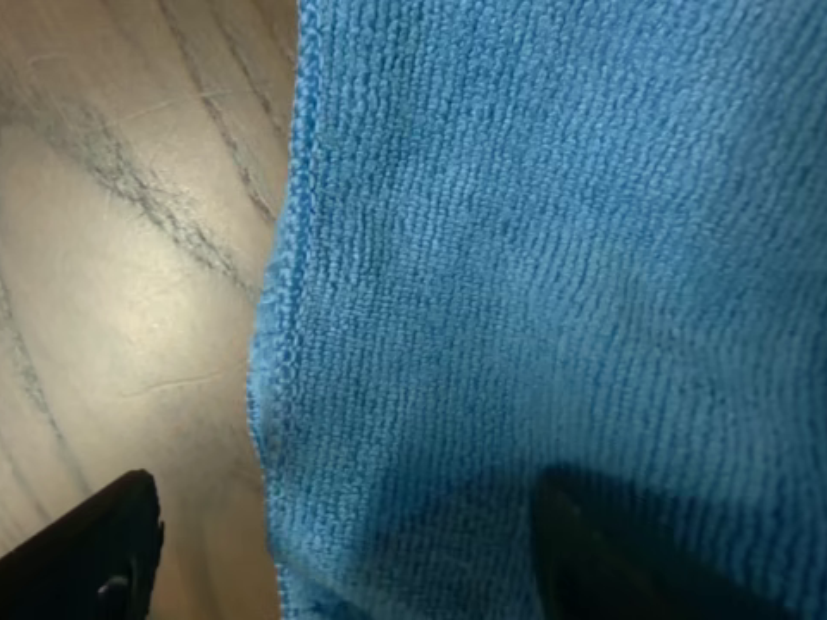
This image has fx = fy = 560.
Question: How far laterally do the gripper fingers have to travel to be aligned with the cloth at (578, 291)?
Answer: Right 4.2 cm.

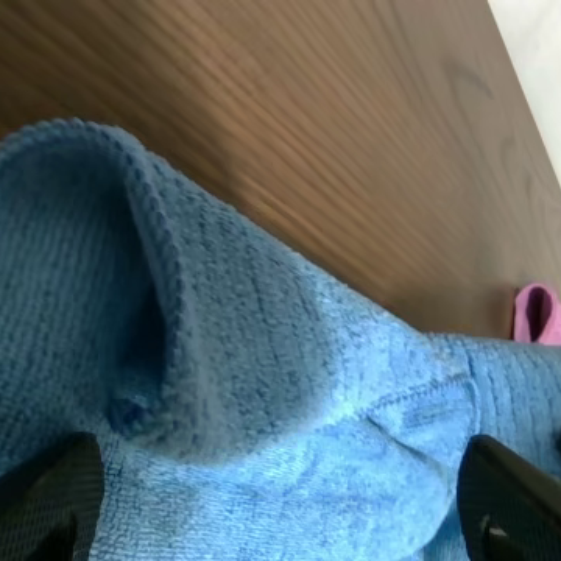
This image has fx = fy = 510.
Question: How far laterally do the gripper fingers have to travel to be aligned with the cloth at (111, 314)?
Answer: Left 3.3 cm.

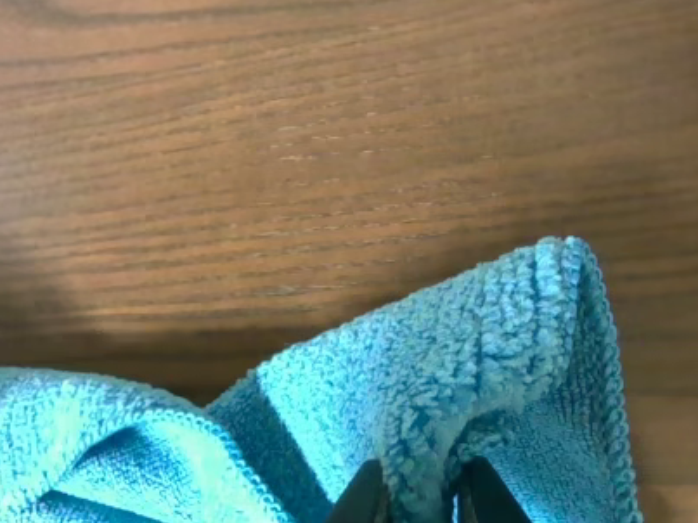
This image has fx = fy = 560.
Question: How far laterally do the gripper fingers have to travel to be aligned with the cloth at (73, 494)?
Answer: Left 10.1 cm.

